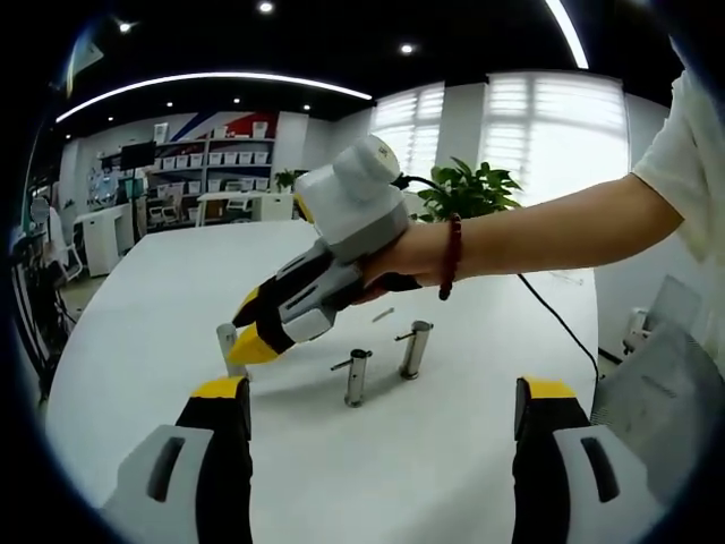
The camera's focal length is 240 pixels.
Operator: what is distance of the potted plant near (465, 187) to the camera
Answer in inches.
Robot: 31.4
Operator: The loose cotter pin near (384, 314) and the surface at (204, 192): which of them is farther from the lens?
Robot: surface at (204, 192)
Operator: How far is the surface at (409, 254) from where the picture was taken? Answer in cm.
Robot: 17.0
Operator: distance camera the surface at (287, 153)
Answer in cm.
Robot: 455.1
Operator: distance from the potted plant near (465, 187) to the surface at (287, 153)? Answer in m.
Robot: 5.040
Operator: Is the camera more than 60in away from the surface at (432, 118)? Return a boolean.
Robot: True
